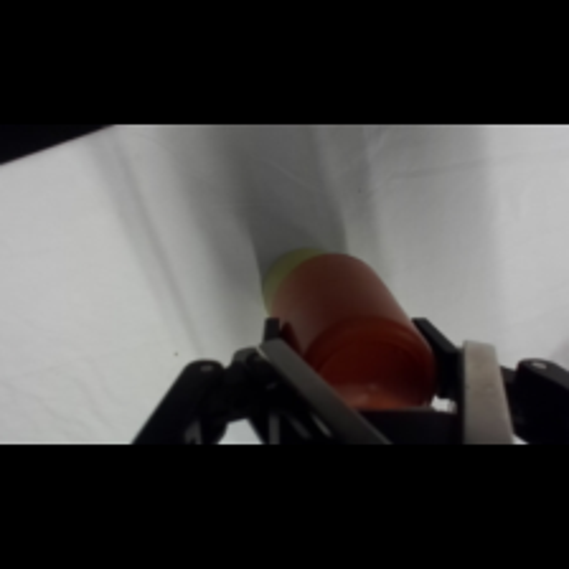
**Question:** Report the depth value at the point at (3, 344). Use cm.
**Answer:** 27.1 centimeters

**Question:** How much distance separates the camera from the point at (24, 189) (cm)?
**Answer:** 23.9 centimeters

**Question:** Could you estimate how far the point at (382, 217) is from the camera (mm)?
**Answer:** 256 millimeters

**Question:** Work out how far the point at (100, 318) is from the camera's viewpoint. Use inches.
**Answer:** 10.6 inches

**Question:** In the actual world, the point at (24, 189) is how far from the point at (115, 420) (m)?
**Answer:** 0.217 meters

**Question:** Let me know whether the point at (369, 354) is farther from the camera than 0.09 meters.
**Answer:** yep

